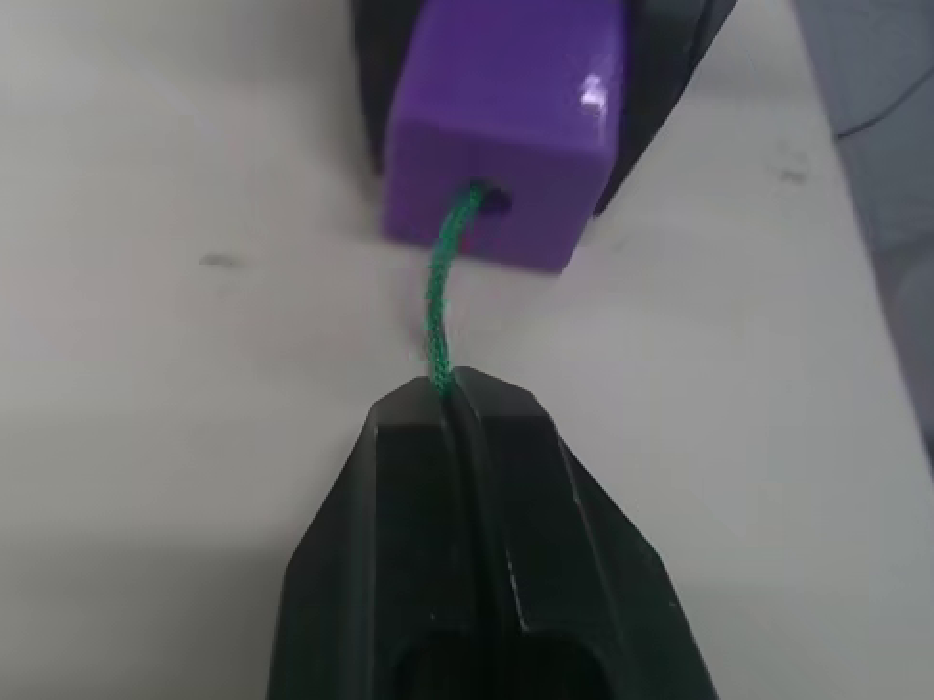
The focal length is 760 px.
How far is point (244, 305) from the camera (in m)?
0.112
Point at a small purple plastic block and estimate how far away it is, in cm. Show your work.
Location: (513, 85)
Endpoints: (397, 94), (616, 142)
Size in the image = sqrt((616 - 397)**2 + (142 - 94)**2) = 224 px
Physical size ~ 2.9 cm
Depth = focal length * physical size / size in the image = 760 * 2.9 / 224 = 9.8 cm
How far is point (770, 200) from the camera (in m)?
0.127
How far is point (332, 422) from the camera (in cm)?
10.3
